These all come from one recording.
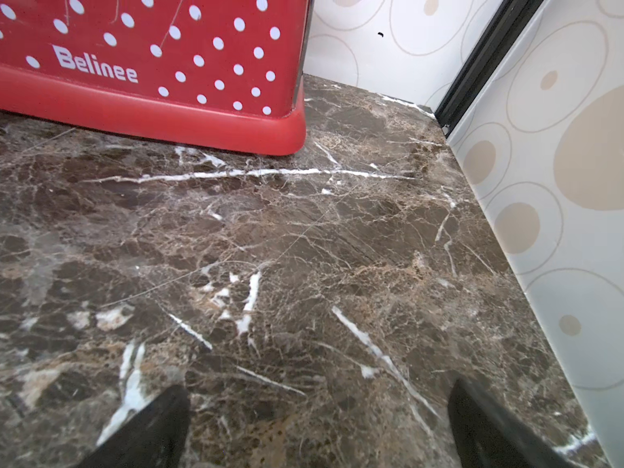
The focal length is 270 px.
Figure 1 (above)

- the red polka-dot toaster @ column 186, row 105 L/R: left
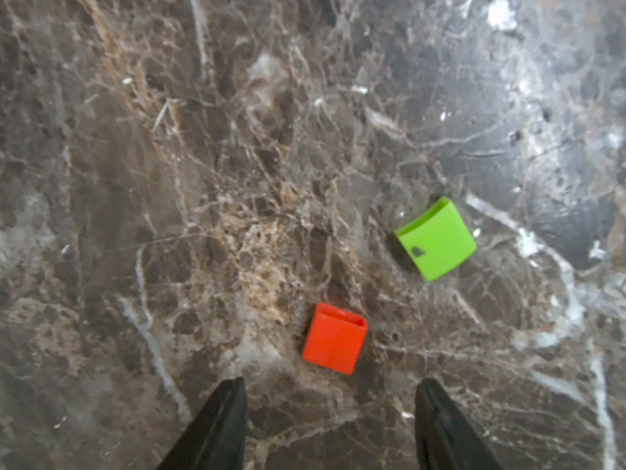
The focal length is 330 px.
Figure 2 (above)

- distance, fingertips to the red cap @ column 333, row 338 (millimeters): 16
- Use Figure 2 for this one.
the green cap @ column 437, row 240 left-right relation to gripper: right
